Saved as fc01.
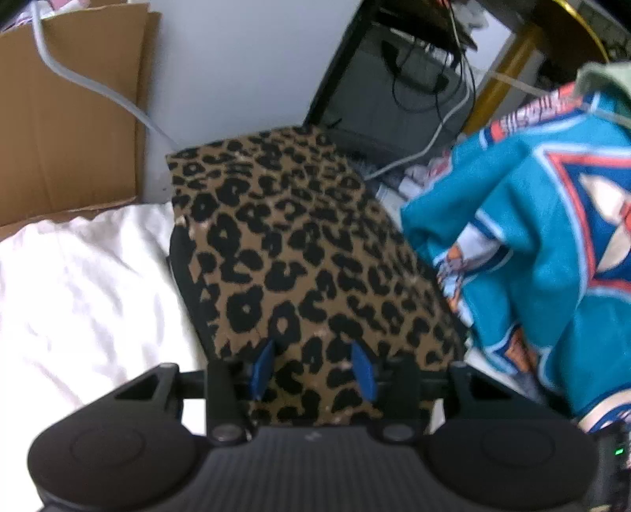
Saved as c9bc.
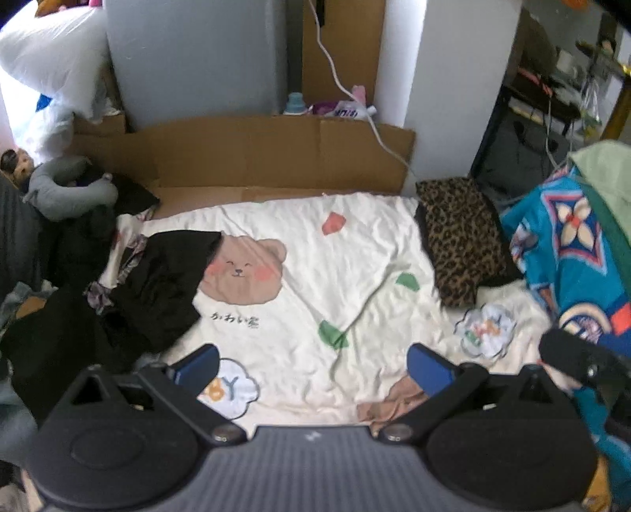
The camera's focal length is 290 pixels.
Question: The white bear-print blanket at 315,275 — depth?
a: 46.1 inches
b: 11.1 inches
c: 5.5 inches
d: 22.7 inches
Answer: d: 22.7 inches

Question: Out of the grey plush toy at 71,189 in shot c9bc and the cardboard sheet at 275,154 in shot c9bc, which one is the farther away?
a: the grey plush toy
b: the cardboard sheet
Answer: b: the cardboard sheet

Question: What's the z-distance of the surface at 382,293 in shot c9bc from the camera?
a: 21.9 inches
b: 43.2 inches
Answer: a: 21.9 inches

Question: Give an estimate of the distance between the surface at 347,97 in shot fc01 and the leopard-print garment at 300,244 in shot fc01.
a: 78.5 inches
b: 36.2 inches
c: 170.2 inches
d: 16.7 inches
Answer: d: 16.7 inches

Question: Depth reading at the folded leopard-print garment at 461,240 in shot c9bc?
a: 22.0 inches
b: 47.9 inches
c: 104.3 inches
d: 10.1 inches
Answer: a: 22.0 inches

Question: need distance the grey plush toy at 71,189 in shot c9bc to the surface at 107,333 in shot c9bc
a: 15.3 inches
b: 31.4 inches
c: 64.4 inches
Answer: a: 15.3 inches

